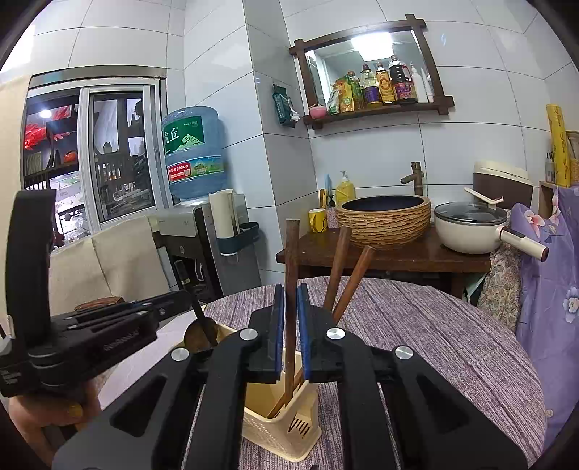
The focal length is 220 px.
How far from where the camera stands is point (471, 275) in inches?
21.46

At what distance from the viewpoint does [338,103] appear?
91.4 centimetres

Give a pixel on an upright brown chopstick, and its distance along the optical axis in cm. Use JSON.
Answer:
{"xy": [291, 253], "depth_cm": 11.8}

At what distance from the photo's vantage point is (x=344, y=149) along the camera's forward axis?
106.0 centimetres

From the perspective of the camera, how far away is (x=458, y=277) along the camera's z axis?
55.5 centimetres

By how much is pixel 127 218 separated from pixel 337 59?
1.33 m

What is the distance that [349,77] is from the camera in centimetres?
84.1

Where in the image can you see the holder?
(282, 427)

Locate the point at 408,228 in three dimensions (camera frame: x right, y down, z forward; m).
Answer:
(0.387, -0.017, 0.653)

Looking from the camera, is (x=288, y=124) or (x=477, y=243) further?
(x=288, y=124)

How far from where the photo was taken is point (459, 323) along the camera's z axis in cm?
31.1

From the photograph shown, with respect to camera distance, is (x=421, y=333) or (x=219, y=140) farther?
(x=219, y=140)

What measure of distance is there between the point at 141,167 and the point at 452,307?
4.277ft

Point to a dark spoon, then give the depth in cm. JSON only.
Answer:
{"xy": [199, 336], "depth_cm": 21.0}

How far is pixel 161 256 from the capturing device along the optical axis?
3.086ft

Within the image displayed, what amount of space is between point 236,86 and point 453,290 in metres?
1.16

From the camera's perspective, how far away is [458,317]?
0.33 metres

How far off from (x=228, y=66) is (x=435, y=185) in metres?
1.11

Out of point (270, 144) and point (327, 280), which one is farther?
point (270, 144)

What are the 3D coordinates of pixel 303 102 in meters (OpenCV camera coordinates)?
(0.080, -0.722, 1.070)
